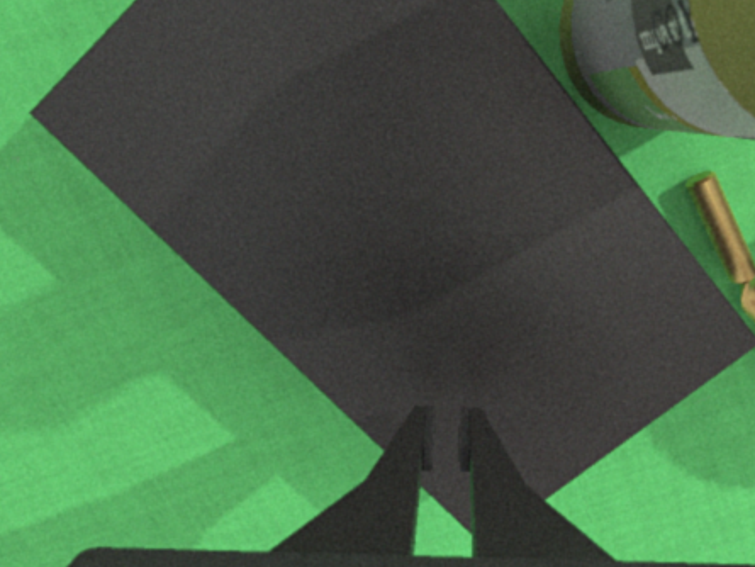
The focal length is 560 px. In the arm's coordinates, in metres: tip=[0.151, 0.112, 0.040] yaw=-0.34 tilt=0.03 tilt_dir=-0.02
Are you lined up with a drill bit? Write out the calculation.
Drill bit: at (743, 272)
Where the gripper would land: (447, 400)
Offset right in the image ≈ 0.084 m
Offset up in the image ≈ 0.027 m
Image right, in the arm's axes = (cos(yaw), sin(yaw)) = (cos(-0.34), sin(-0.34)) = (0.943, -0.333)
Image up, in the arm's axes = (-sin(yaw), cos(yaw)) = (0.333, 0.943)
Move = offset right × image right + offset up × image up = 0.084 × (0.943, -0.333) + 0.027 × (0.333, 0.943) = (0.088, -0.003) m
New position = tip + move = (0.151, 0.112) + (0.088, -0.003) = (0.239, 0.109) m
Distance to move = √(0.088² + (-0.003)²) = 0.088 m
Lined up (within 0.02 m)? 0.088 ≥ 0.02, so no
